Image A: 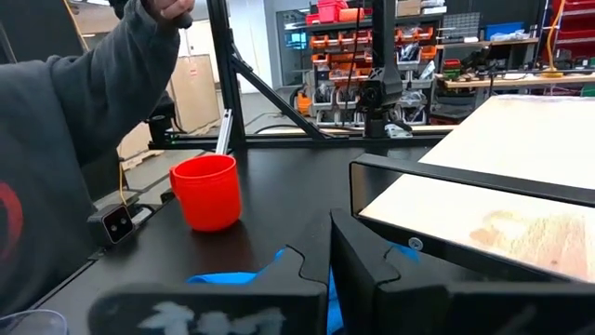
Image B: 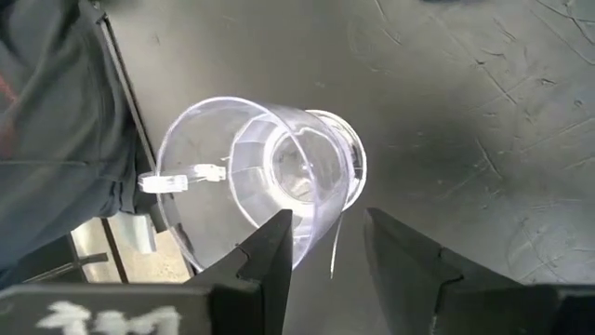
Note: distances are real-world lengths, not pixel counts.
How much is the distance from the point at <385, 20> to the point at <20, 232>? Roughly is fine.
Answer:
about 59 centimeters
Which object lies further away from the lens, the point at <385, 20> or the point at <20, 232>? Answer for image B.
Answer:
the point at <20, 232>
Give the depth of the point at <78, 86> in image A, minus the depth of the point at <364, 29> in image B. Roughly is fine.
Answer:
30 centimeters
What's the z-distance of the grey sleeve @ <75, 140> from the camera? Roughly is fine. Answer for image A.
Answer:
about 49 centimeters
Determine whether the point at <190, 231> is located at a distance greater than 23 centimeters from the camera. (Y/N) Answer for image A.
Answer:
Y
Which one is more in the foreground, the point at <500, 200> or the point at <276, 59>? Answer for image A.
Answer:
the point at <500, 200>
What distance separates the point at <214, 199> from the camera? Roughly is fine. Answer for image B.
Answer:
about 23 centimeters
